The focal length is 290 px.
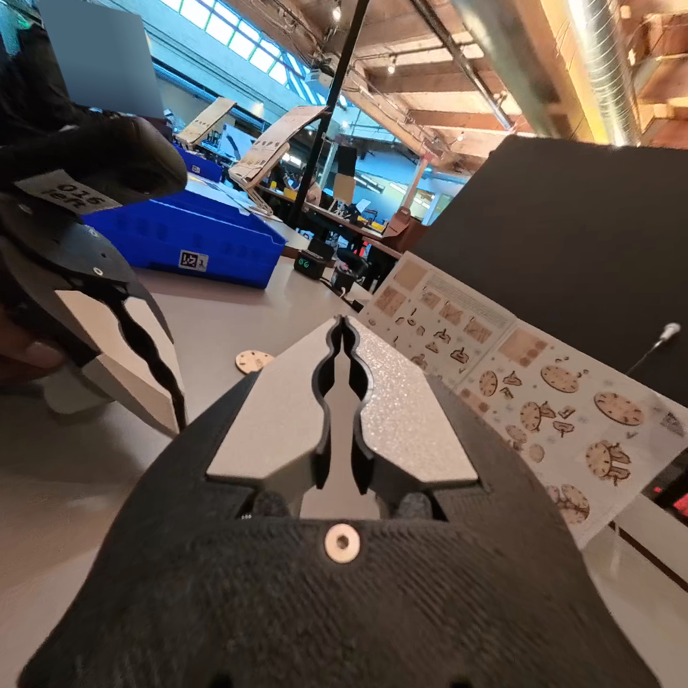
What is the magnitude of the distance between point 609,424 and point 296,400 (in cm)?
34.8

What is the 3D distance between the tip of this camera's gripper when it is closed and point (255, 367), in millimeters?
205

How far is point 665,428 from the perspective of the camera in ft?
0.865

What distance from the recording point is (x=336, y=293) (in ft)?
2.395

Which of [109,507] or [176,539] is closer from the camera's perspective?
[176,539]

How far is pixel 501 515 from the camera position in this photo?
58mm

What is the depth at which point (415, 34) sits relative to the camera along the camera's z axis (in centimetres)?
380.6

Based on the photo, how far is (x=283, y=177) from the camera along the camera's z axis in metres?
4.464

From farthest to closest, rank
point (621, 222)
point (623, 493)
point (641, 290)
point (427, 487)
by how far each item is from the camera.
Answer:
point (621, 222), point (641, 290), point (623, 493), point (427, 487)

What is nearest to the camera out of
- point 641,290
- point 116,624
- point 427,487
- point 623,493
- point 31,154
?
point 116,624

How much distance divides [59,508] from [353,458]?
0.594 feet

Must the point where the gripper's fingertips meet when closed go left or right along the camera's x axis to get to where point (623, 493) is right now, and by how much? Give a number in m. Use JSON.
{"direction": "right", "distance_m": 0.260}

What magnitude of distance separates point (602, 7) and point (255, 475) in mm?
3554

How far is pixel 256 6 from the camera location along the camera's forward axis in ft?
14.573

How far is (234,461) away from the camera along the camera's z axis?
0.221 ft

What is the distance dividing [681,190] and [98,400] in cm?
59.3

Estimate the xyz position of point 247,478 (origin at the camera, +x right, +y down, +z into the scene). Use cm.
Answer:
(-2.1, 3.0, 6.4)

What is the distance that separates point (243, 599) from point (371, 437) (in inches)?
1.57

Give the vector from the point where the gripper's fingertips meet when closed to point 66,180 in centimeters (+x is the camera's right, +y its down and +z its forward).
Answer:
(-15.3, -7.6, 0.7)

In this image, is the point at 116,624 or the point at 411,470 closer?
the point at 116,624

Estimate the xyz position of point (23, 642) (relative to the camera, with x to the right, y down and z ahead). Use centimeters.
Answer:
(-12.7, 11.9, 11.5)

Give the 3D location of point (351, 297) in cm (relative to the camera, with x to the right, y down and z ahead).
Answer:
(1.9, -12.1, 75.4)

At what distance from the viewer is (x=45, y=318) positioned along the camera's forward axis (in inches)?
5.57

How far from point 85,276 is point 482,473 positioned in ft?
0.732

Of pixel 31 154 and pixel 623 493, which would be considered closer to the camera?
pixel 31 154

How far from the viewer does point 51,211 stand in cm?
17.5

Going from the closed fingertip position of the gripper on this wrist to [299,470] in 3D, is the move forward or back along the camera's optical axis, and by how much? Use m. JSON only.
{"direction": "back", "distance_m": 0.085}
